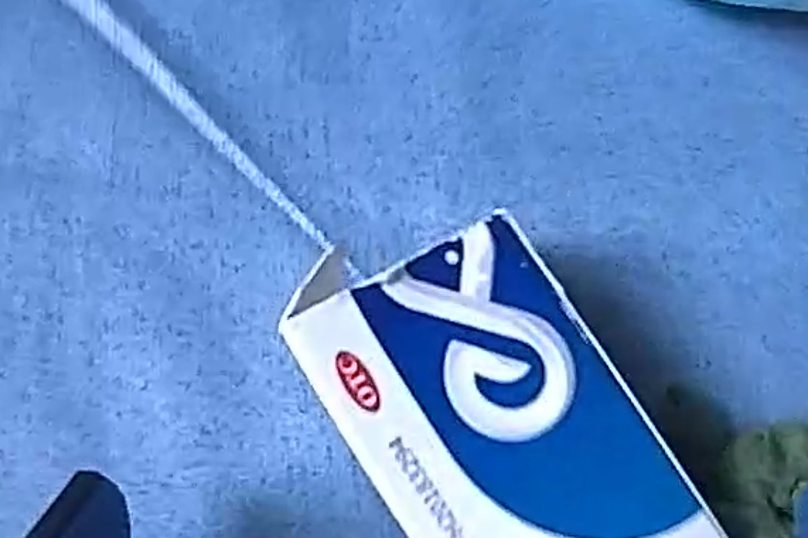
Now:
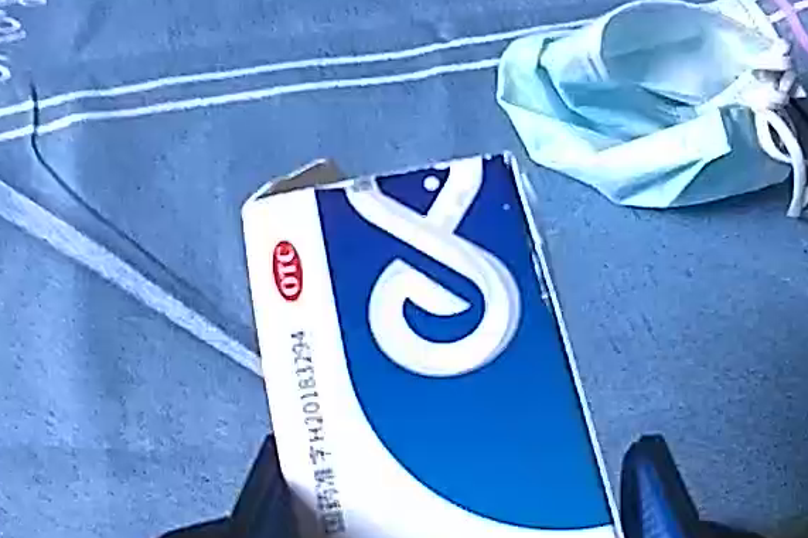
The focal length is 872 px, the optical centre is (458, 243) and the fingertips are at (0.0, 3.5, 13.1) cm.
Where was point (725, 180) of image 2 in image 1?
out of view
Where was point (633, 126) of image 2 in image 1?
out of view
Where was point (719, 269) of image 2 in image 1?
[742, 90]
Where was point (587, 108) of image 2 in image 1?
out of view
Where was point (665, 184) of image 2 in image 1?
out of view
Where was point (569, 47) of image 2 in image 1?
out of view
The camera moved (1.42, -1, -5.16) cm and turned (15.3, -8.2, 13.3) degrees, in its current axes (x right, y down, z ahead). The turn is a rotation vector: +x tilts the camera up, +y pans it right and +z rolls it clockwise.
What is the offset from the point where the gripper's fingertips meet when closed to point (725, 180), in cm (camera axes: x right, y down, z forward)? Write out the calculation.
Match in image 1: out of view, so can't triangulate
Depth by eye ≈ 23.2 cm
Right of the camera ≈ 7.3 cm
Down from the camera ≈ -1.7 cm
From the fingertips = (right, down, depth) − fingertips = (7.3, -1.7, 23.2) − (0.0, 3.5, 13.1) = (7.3, -5.2, 10.1) cm
Between the fingers? no
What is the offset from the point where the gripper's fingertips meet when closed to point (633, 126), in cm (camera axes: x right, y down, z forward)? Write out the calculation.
Match in image 1: out of view, so can't triangulate
Depth by eye ≈ 23.9 cm
Right of the camera = (x − centre x) × depth / focal length = (633 − 458) × 23.9 / 872 = 4.8 cm
Down from the camera = (y − centre y) × depth / focal length = (126 − 243) × 23.9 / 872 = -3.2 cm
From the fingertips = (right, down, depth) − fingertips = (4.8, -3.2, 23.9) − (0.0, 3.5, 13.1) = (4.8, -6.7, 10.8) cm
Between the fingers? no
